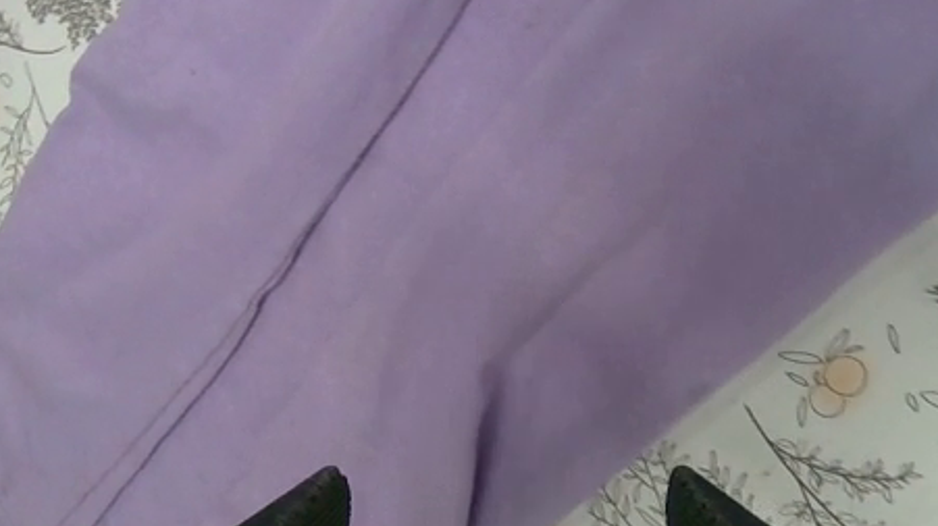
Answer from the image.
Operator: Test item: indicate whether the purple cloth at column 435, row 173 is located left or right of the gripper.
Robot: left
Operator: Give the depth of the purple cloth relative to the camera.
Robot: roughly 0.24 meters
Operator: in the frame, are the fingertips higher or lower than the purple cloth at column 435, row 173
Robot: lower
